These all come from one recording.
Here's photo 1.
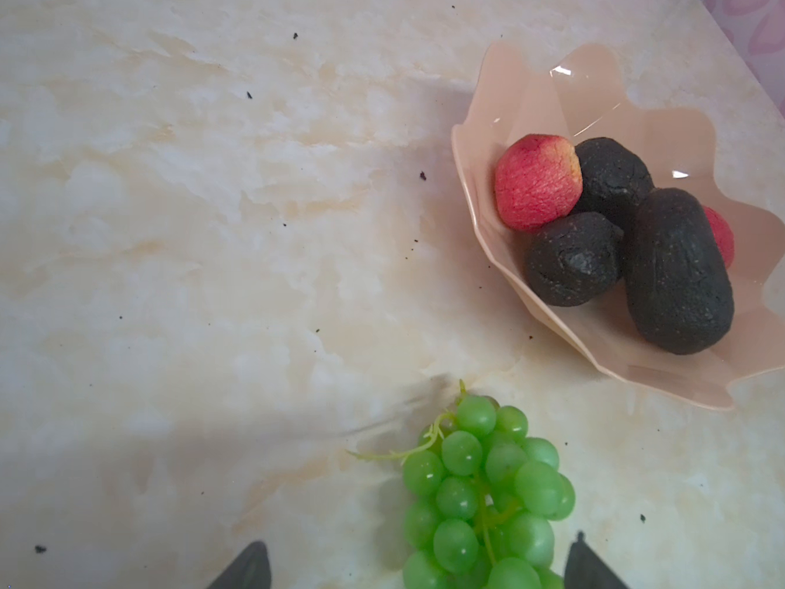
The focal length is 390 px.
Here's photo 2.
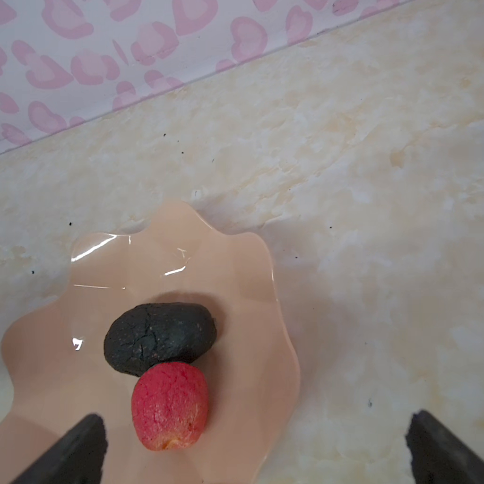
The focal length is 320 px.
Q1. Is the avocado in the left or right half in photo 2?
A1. left

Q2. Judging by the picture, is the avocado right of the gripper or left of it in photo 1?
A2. right

